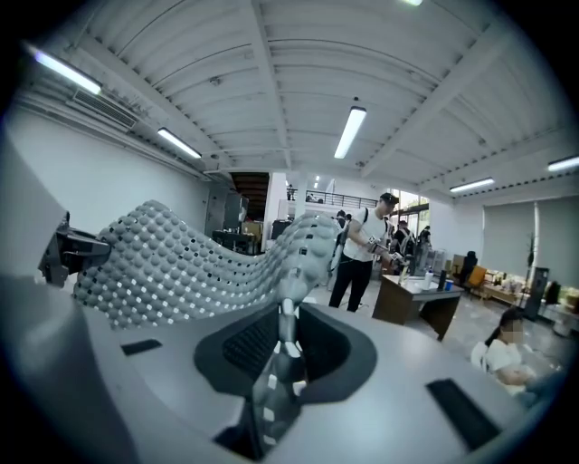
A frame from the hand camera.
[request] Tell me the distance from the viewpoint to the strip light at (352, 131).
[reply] 1.46m
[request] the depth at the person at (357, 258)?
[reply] 1.36m
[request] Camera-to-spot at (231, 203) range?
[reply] 3.56m
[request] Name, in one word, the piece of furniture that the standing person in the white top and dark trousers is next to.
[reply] Desk
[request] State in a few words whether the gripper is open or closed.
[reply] Closed on the grey sheet
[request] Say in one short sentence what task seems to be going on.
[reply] A gripper seems to be handling a grey, bumpy, flexible sheet with holes in it.
